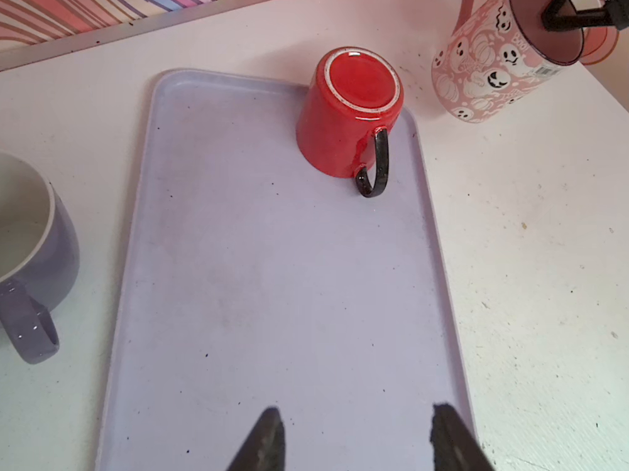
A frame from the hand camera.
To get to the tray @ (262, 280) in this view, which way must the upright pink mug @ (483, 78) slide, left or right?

left

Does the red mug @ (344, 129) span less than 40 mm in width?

nope

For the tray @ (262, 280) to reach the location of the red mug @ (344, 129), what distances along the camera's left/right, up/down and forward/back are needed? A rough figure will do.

right 67 mm, up 119 mm and forward 14 mm

